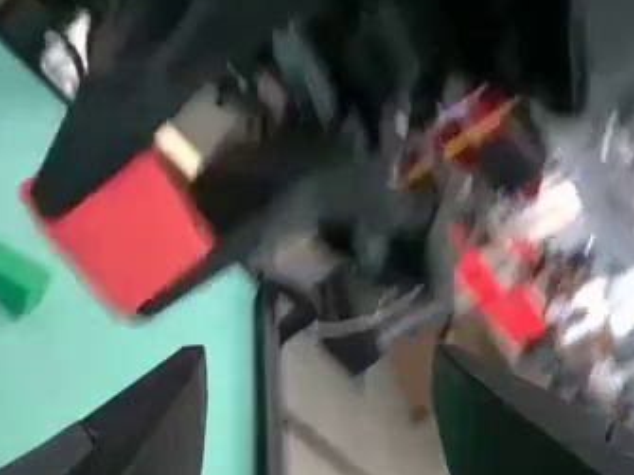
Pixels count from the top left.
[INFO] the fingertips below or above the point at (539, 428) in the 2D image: above
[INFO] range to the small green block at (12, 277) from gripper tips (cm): 31
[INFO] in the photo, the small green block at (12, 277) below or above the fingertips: above
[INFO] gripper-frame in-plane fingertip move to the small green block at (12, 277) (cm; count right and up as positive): [-16, -8]
